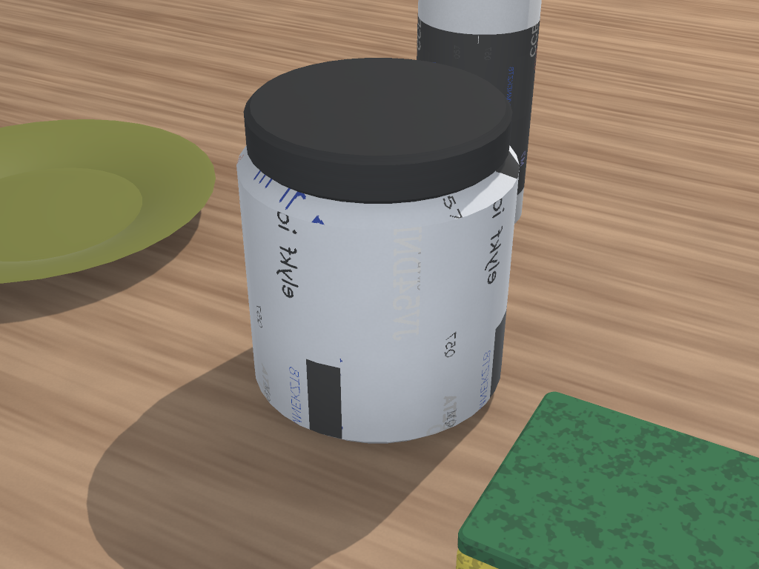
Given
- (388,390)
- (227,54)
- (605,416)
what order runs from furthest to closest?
(227,54) → (388,390) → (605,416)

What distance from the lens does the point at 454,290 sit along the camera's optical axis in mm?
282

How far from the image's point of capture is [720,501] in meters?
0.240

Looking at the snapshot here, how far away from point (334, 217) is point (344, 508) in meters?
0.091

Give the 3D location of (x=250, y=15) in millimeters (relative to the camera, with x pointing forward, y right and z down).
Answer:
(710, -97, -202)

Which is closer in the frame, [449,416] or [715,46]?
[449,416]

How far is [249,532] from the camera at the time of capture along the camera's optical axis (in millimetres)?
282

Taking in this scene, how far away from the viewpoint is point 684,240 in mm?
428

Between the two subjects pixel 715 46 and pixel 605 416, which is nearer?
pixel 605 416

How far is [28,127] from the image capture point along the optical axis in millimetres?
497

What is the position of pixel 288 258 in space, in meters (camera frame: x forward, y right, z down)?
(0.278, -0.027, -0.008)

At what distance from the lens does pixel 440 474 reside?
30.2 cm

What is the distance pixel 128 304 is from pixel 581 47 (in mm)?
399

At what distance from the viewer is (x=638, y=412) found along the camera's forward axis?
1.077 feet

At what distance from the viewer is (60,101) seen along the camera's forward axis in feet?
1.861

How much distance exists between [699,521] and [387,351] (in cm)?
10.1

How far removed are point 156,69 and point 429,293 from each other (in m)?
0.398

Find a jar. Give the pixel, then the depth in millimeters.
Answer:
(378, 244), 266 millimeters
